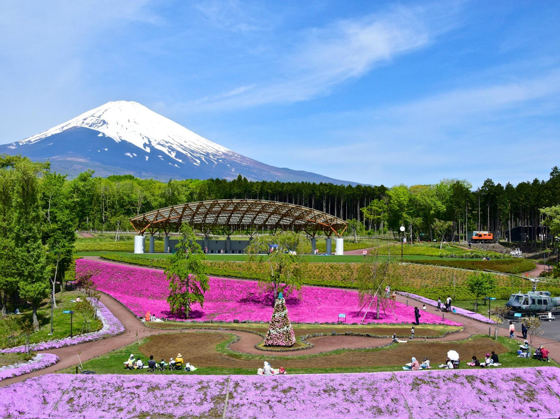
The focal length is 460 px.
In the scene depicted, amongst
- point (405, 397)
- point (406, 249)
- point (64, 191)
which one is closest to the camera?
point (405, 397)

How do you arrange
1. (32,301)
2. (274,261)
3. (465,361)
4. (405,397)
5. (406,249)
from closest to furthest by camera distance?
(405,397), (465,361), (32,301), (274,261), (406,249)

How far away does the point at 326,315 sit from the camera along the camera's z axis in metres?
39.3

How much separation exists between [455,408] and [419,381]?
1.83 metres

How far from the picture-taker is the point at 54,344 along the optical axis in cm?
2934

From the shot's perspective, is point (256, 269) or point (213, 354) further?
point (256, 269)

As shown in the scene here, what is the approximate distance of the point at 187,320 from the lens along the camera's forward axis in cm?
3766

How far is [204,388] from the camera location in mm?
20797

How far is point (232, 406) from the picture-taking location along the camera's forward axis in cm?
1983

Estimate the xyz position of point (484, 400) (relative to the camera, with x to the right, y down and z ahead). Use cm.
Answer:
(930, 869, 2092)

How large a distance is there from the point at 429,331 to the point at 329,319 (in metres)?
8.11

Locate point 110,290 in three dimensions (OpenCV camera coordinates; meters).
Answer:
(-18.62, 8.87, 50.47)

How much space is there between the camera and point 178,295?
38.8 meters

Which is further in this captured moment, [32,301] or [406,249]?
[406,249]

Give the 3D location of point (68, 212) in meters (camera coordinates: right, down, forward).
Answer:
(-22.18, 0.30, 48.06)

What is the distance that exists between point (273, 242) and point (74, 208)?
31049 millimetres

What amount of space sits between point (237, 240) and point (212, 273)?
88.6 feet

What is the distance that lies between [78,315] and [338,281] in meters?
25.9

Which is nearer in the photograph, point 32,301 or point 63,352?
point 63,352

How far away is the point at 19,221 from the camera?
37281mm

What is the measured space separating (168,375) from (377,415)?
32.1 ft

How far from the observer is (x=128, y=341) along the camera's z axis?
30.4 m

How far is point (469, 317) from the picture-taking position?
39062mm
